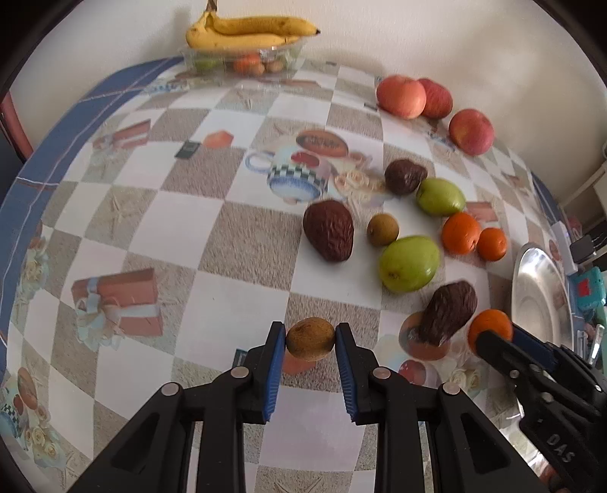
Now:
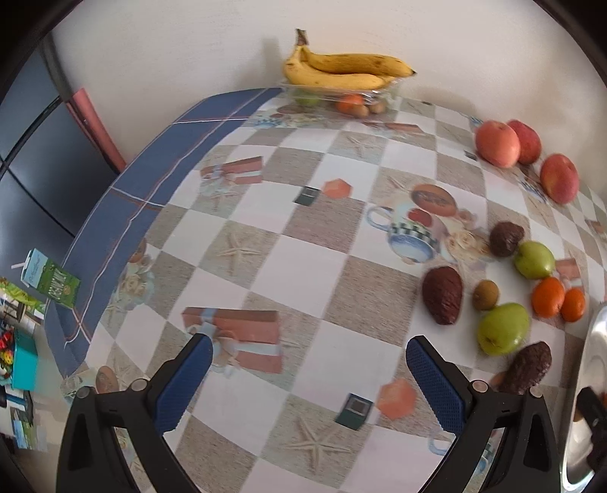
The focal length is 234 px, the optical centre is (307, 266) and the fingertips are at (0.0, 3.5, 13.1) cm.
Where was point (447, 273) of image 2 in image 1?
[331, 205]
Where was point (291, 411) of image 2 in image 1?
[180, 377]
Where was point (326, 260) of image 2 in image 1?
[202, 209]
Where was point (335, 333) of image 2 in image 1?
[212, 283]
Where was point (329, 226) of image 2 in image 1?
[207, 176]
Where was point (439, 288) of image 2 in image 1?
[322, 221]
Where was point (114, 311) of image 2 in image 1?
[20, 305]
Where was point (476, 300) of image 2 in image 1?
[371, 235]
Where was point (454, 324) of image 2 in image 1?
[347, 260]
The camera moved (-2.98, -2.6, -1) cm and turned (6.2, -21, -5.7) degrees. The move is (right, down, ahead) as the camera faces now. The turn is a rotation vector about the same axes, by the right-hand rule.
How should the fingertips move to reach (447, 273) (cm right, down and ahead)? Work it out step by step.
In image 1: (331, 205)
Lens distortion: too large to triangulate
Depth ≈ 15.1 cm
Right of the camera ≈ 10.4 cm
Down from the camera ≈ 0.5 cm
Offset = (right, down, depth) - fingertips = (10.4, 0.5, 15.1) - (0.0, 3.5, 13.1) = (10.4, -3.0, 2.0) cm
Between the fingers? no
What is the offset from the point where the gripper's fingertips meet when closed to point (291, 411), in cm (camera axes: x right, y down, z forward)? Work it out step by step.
In image 1: (180, 377)
Lens distortion: too large to triangulate
Depth ≈ 14.7 cm
Right of the camera ≈ -1.1 cm
Down from the camera ≈ 10.6 cm
Offset = (right, down, depth) - fingertips = (-1.1, 10.6, 14.7) - (0.0, 3.5, 13.1) = (-1.1, 7.1, 1.6) cm
Between the fingers? no
